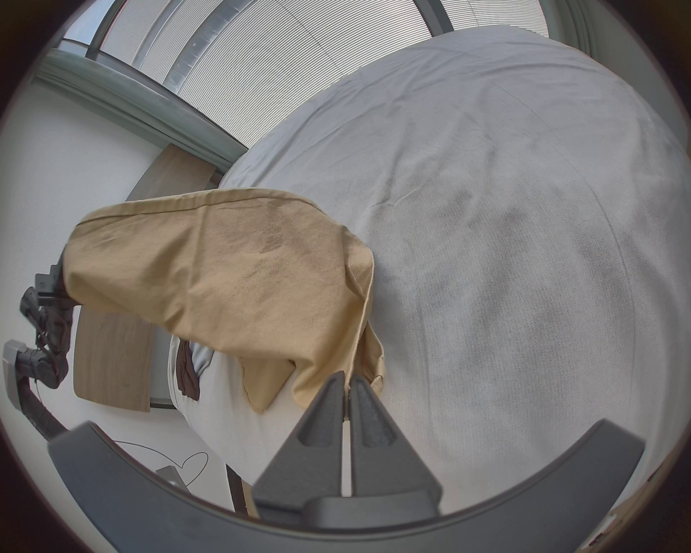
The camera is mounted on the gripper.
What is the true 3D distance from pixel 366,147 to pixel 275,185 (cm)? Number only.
27.6
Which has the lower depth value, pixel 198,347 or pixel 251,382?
pixel 251,382
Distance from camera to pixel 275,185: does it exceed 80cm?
nope
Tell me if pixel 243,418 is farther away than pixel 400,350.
yep
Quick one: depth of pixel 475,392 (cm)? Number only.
11.8
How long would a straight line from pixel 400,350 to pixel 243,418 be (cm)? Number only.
31.6
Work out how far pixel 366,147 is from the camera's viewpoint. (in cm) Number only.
29.3
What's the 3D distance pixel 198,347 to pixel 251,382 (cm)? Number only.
28.3
